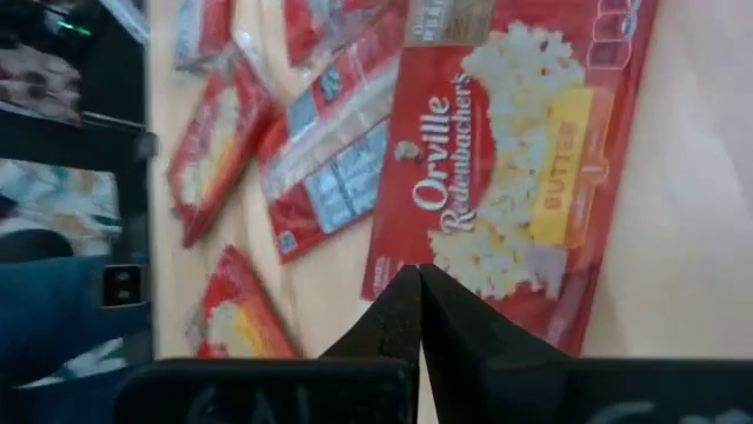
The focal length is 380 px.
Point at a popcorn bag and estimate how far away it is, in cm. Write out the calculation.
Pixel: (519, 80)
Opposite edges: (390, 129), (618, 178)
Apparent size = √((618 - 390)² + (178 - 129)²) = 233 px
True size ≈ 10.3 cm
Distance = focal length × true size / apparent size = 380 × 10.3 / 233 = 16.8 cm
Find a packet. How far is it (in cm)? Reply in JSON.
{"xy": [325, 141], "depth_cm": 23.7}
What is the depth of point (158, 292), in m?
0.396
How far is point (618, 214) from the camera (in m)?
0.147
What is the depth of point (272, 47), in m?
0.298
